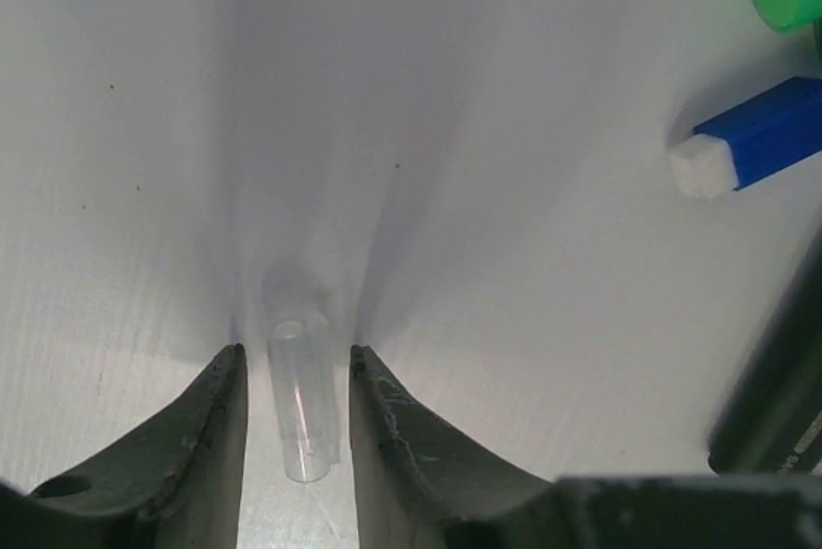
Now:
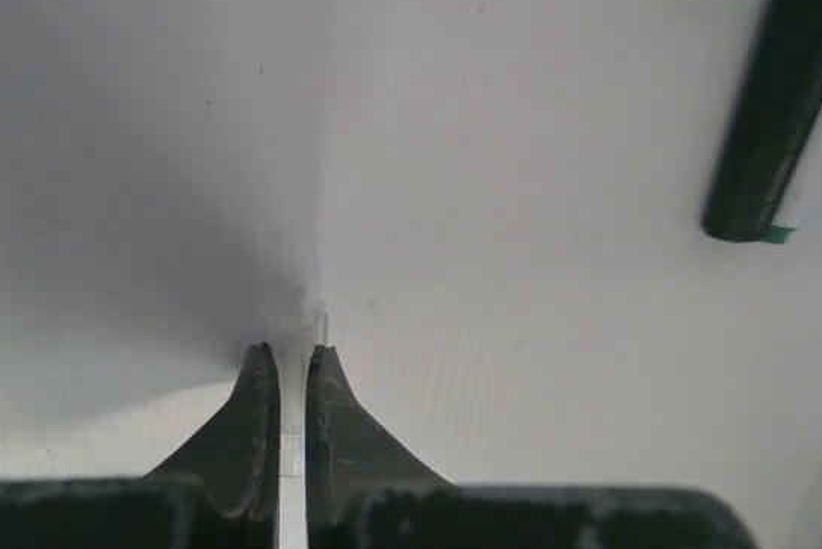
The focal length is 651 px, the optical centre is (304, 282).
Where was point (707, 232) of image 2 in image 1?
[710, 462]
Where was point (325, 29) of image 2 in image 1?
[206, 166]
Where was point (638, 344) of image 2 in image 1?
out of view
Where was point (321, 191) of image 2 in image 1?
[193, 310]
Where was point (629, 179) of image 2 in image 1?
[596, 377]
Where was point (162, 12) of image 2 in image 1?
[43, 131]
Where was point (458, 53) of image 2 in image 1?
[361, 209]
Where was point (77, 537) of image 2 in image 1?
on the gripper
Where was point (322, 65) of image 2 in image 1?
[201, 198]
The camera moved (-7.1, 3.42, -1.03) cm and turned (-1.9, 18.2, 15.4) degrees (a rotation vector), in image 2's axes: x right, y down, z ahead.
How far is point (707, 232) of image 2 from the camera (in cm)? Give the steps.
Match in image 1: (710, 462)
Lens distortion: small
With the camera's turn undone = (710, 462) rotated by (1.9, -18.2, -15.4) degrees = (488, 344)
Parallax in x = 488 - 707 = -219 px
Pixels from centre = 488 - 304 = 184 px
Depth = (focal length * move right - pixels from centre * move ahead) / parallax = (651 * (-7.1) - 184 * (-1.03)) / (-219) = (-4622.1 - (-189.52)) / (-219) = -4432.58 / (-219) = 20.2 cm
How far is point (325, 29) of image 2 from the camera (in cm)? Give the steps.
Match in image 1: (206, 166)
Lens distortion: small
With the camera's turn undone = (206, 166) rotated by (1.9, -18.2, -15.4) degrees = (-59, 193)
Parallax in x = -59 - 325 = -384 px
Pixels from centre = -59 - 304 = -363 px
Depth = (focal length * move right - pixels from centre * move ahead) / parallax = (651 * (-7.1) - (-363) * (-1.03)) / (-384) = (-4622.1 - 373.89) / (-384) = -4995.99 / (-384) = 13.0 cm
